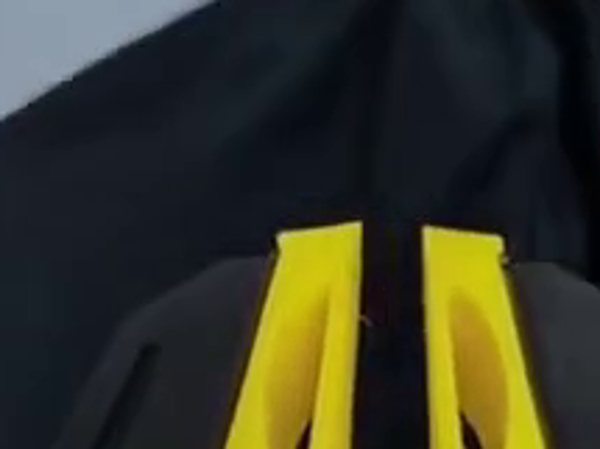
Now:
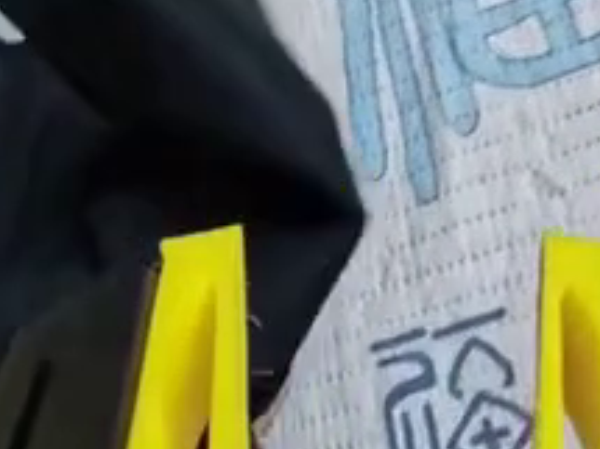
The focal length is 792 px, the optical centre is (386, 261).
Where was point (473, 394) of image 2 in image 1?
out of view
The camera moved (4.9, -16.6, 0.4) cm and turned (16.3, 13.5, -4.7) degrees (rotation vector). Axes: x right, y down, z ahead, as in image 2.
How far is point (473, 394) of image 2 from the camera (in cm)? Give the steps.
Match in image 1: out of view, so can't triangulate
Depth by eye ≈ 31.5 cm
